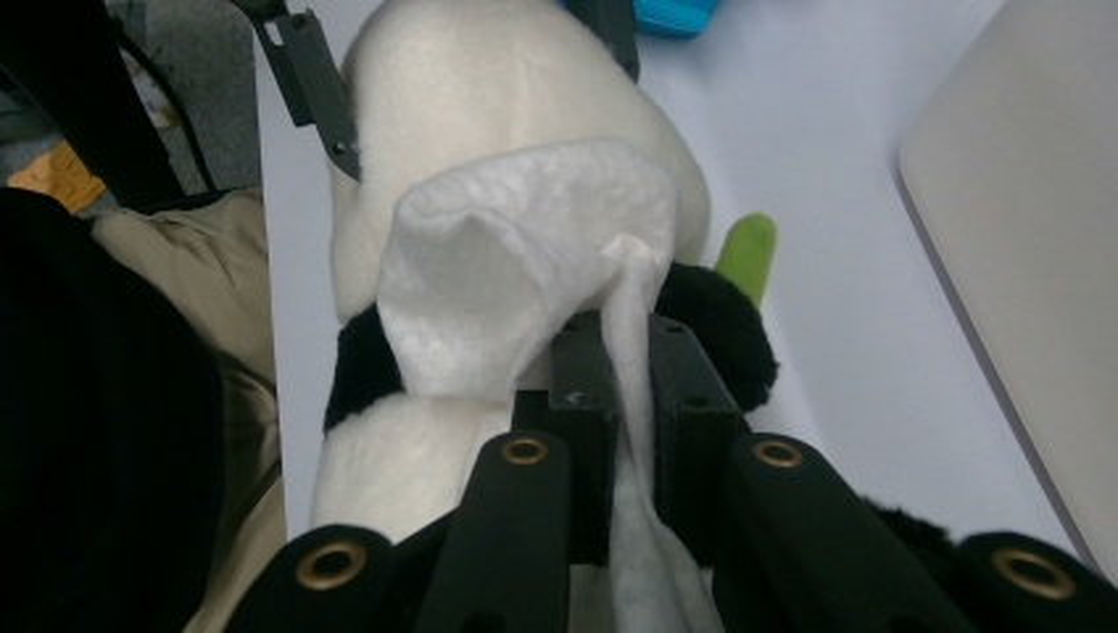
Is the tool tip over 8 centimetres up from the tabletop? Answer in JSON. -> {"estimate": true}
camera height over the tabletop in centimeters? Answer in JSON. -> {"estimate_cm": 24.2}
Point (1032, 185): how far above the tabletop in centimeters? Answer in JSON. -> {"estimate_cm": 6.7}
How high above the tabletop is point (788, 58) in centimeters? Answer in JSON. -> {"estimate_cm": 0.0}
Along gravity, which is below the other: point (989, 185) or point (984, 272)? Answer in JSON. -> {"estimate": "point (984, 272)"}
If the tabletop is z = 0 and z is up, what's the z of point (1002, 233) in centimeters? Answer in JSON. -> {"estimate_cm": 4.4}
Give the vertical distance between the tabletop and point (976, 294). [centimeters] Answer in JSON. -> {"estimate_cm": 1.7}
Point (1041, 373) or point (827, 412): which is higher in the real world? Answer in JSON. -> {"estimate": "point (1041, 373)"}
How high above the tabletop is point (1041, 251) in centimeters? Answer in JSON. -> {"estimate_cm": 5.6}
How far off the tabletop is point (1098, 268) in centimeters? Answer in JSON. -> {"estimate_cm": 7.1}
